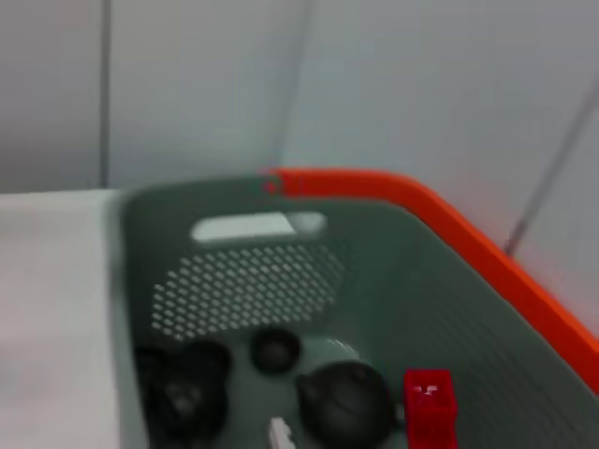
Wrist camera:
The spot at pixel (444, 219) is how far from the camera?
From the lens, the spot at pixel (444, 219) is about 49.1 centimetres away.
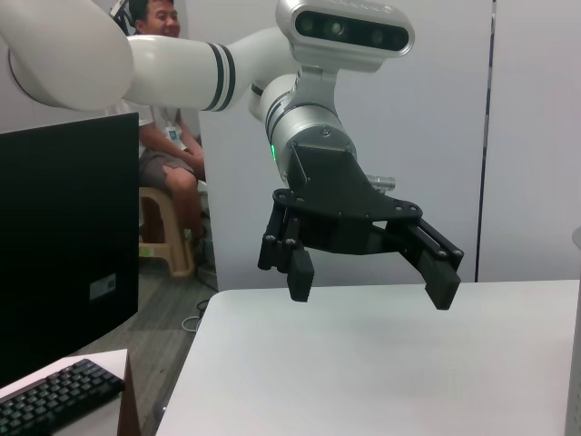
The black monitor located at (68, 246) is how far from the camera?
From the lens, the black monitor located at (68, 246) is about 78.8 centimetres away.
